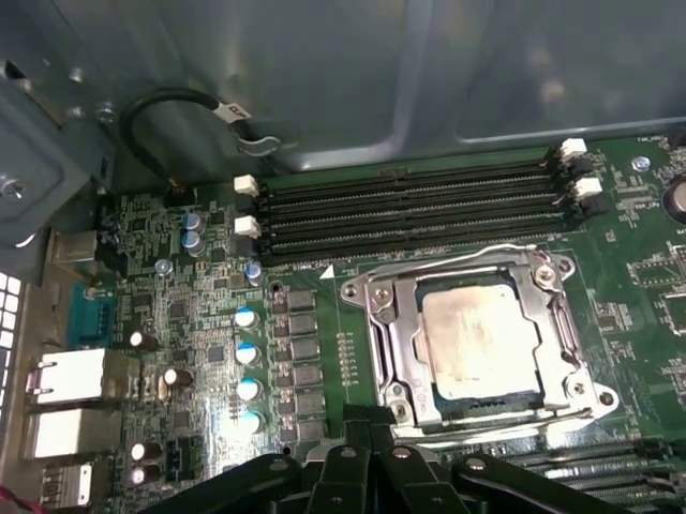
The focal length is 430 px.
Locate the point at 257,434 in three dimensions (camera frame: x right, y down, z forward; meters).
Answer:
(-0.033, 0.067, 0.167)

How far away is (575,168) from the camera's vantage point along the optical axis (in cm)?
18.6

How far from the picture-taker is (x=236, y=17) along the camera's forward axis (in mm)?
133

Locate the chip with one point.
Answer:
[476,343]

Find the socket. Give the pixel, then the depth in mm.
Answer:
[390, 337], 174 mm

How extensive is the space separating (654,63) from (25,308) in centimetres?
25.7

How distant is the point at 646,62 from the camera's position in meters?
0.167

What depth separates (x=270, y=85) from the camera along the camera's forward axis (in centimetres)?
16.1

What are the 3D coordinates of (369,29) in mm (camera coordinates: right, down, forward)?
(9, -78, 141)

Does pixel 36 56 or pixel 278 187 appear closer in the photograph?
pixel 36 56

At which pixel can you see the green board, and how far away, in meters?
[162,311], 0.186 meters

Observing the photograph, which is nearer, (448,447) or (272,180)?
(448,447)

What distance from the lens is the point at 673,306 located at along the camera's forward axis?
0.180 m

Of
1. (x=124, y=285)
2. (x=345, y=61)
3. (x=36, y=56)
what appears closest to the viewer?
(x=36, y=56)

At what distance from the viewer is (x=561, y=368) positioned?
0.166 m

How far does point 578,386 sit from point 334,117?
0.481 feet

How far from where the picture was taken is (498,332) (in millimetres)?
170

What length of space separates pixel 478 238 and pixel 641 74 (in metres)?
0.093

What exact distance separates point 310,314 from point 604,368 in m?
0.123

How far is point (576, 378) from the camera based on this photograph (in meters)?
0.165
